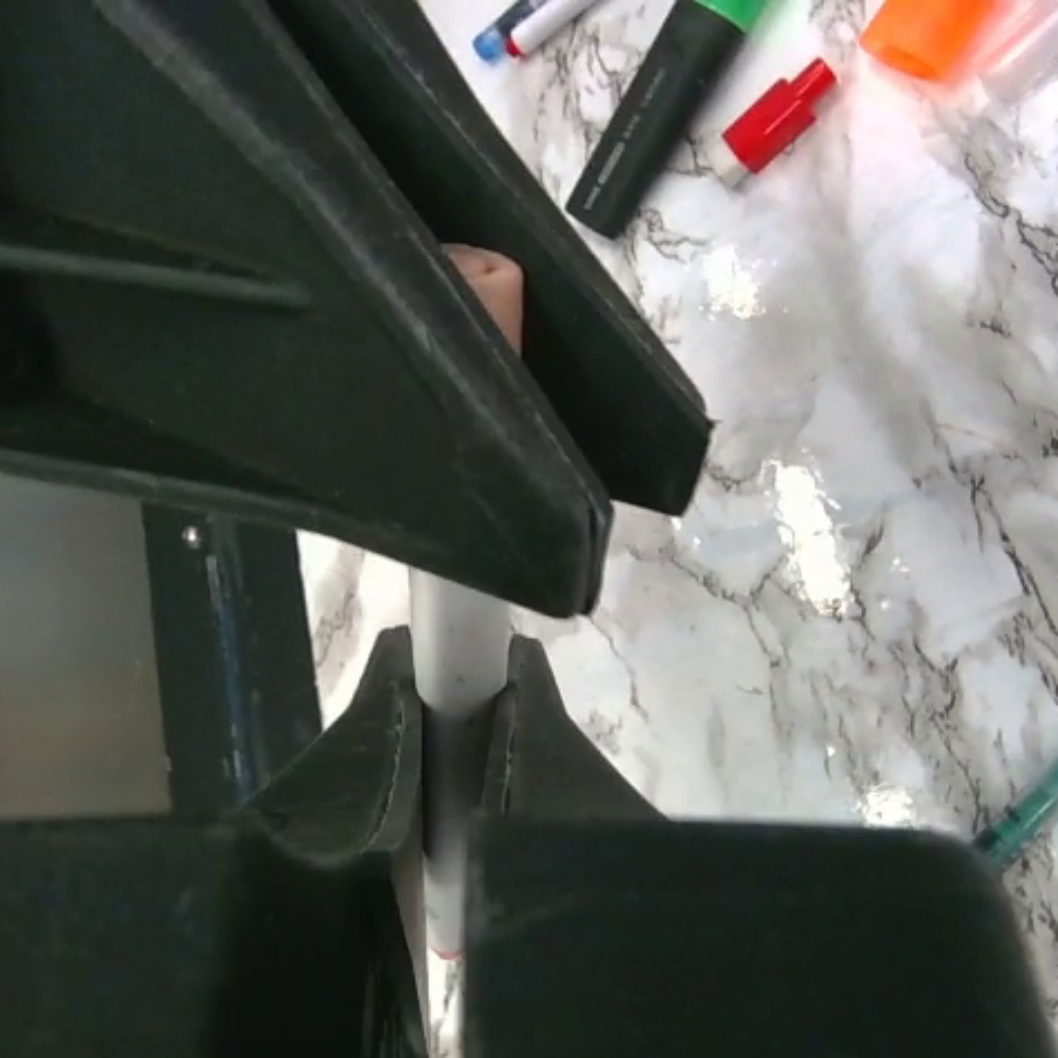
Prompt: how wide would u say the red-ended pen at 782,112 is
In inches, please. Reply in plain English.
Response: In reality, the red-ended pen at 782,112 is 0.7 inches wide.

